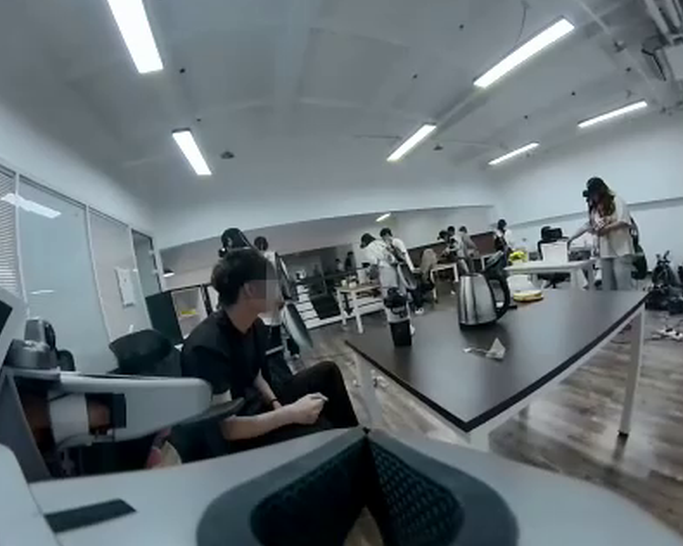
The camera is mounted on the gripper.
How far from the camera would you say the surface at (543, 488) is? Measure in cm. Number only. 4.3
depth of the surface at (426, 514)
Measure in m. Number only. 0.058
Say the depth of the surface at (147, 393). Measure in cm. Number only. 11.7
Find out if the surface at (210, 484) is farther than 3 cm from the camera Yep
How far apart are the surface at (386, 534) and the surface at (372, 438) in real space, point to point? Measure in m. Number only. 0.043
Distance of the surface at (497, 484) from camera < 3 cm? Nope
